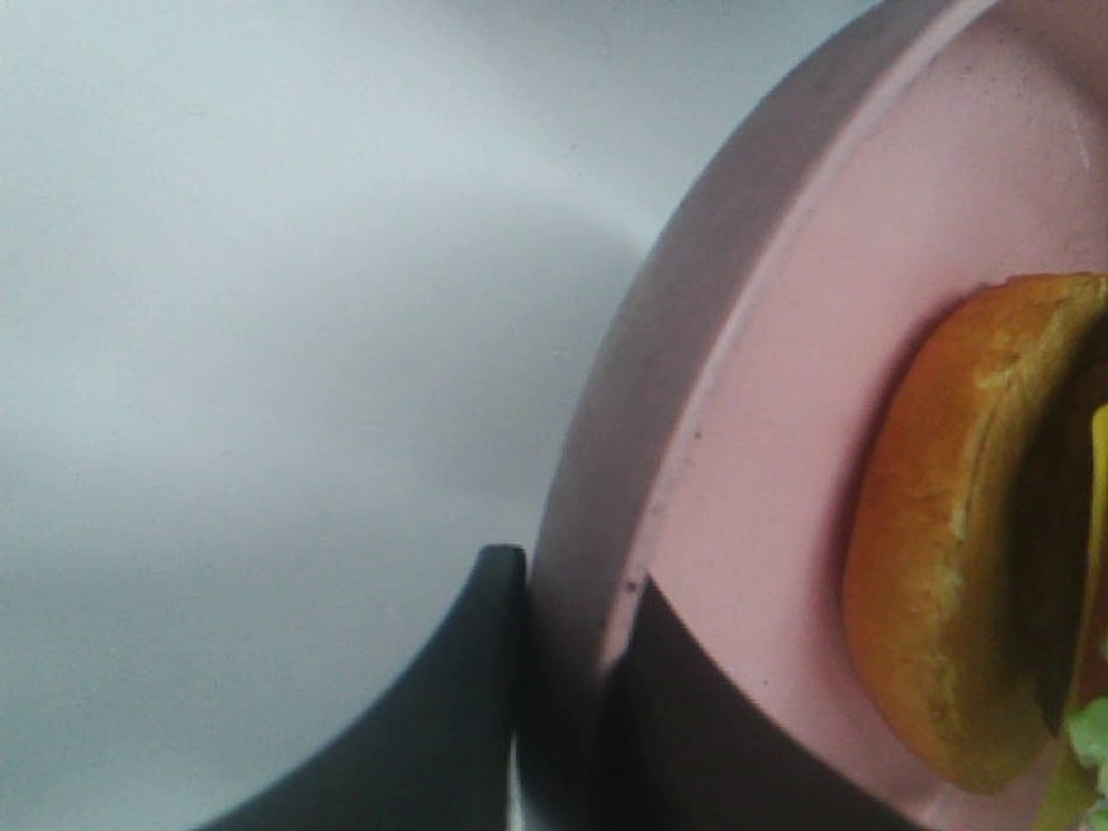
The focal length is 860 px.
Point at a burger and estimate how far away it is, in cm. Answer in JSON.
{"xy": [961, 573], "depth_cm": 14.9}
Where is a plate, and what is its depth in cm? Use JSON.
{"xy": [779, 435], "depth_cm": 14.6}
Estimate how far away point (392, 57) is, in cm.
23.4
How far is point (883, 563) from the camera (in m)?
0.158
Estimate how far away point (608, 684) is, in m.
0.089
